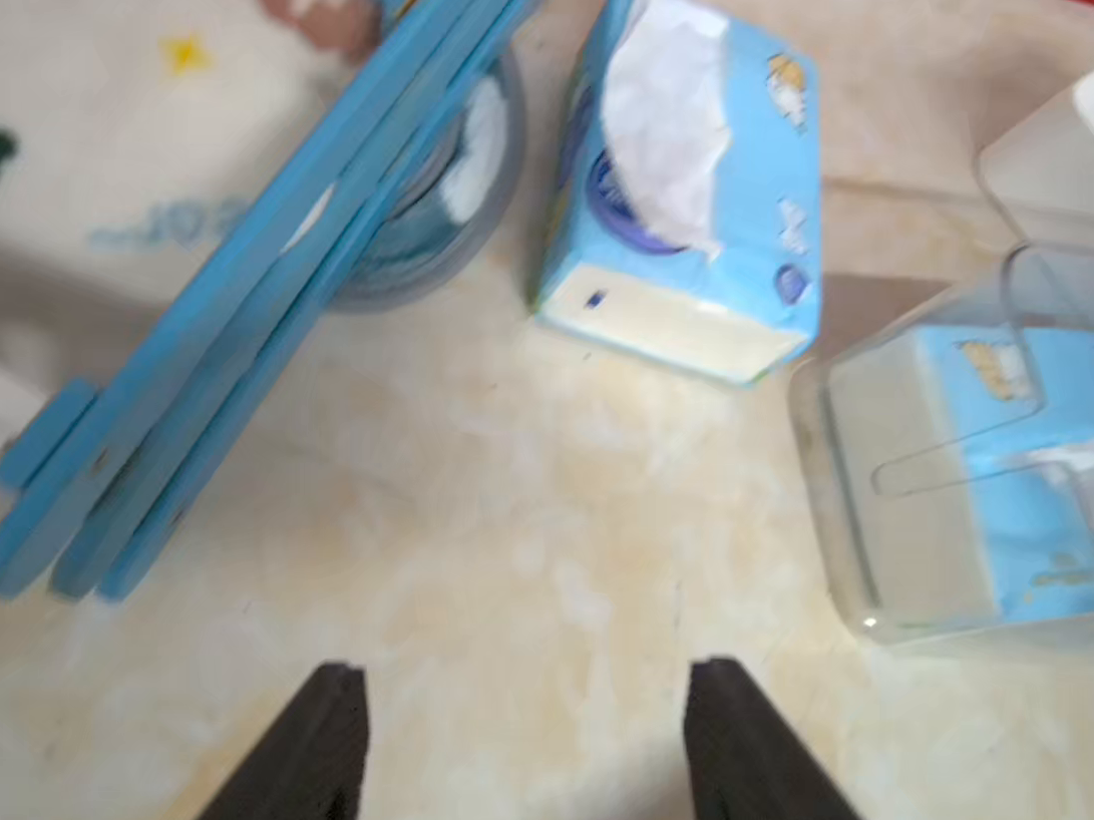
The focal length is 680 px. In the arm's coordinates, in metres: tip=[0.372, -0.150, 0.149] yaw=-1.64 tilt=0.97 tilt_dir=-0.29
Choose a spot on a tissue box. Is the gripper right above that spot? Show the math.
Tissue box: pixel (721, 316)
Spot straight below the gripper: (388, 693)
Error right in the picture ≈ 0.099 m
Error up in the picture ≈ 0.109 m
Picture right, in the arm's axes = (cos(yaw), sin(yaw)) = (cos(-1.64), sin(-1.64)) = (-0.069, -0.998)
Picture up, in the arm's axes = (-sin(yaw), cos(yaw)) = (0.998, -0.069)
Move = error right · picture right + error up · picture up = 0.099 · (-0.069, -0.998) + 0.109 · (0.998, -0.069) = (0.102, -0.106) m
Goal = tip + move = (0.372, -0.150) + (0.102, -0.106) = (0.474, -0.256) m
Distance to move = √(0.102² + (-0.106)²) = 0.147 m
Lined up (within 0.02 m)? 0.147 ≥ 0.02, so no
